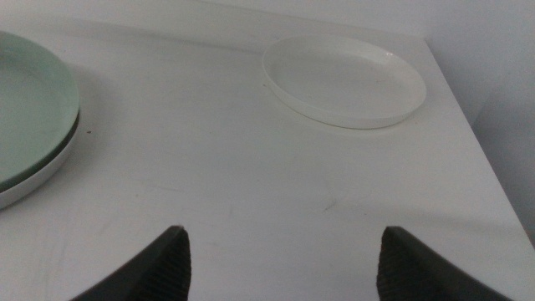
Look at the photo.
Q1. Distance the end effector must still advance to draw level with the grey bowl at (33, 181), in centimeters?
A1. 13.4 cm

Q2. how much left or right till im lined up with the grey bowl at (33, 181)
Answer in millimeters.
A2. left by 166 mm

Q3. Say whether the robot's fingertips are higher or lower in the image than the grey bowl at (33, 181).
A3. lower

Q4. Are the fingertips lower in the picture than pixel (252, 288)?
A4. no

